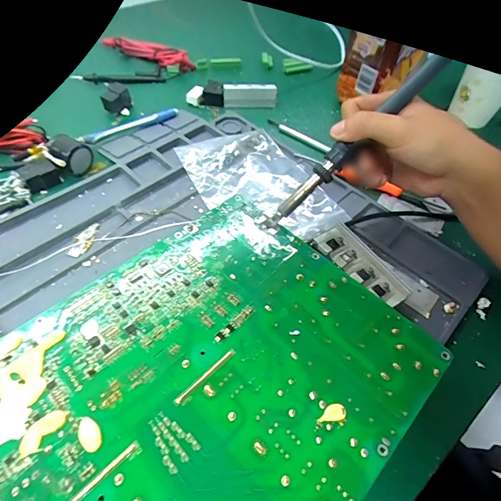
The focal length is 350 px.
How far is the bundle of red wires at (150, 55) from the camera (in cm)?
54.7
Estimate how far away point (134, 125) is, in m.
0.412
